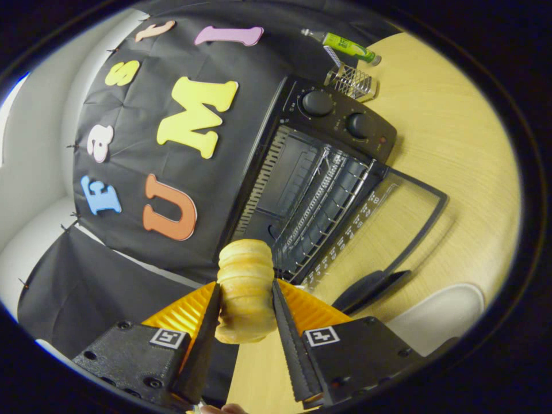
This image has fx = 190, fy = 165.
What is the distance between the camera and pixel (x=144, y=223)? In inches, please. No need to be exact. 31 inches
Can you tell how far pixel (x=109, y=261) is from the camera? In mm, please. 723 millimetres
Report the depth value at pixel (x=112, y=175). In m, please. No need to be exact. 0.71 metres
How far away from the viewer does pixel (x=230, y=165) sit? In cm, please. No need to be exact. 65 centimetres
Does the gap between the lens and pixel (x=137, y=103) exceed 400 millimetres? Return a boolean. True
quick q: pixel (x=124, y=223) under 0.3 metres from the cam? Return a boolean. False
